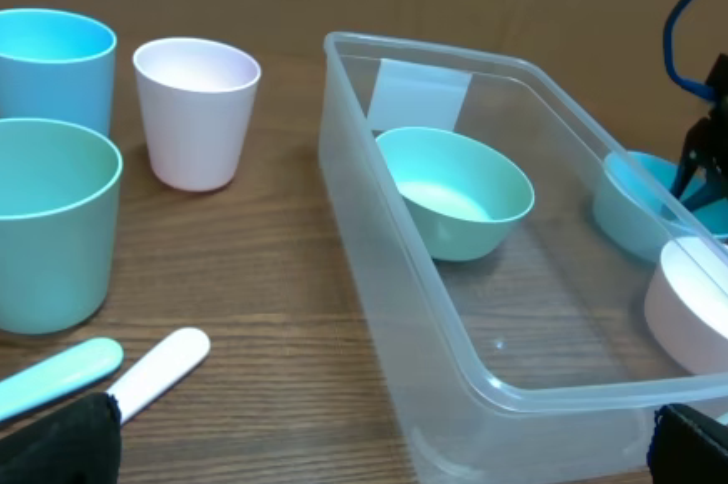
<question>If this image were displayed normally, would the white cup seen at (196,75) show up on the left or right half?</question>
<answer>left</answer>
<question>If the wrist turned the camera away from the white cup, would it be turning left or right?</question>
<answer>right</answer>
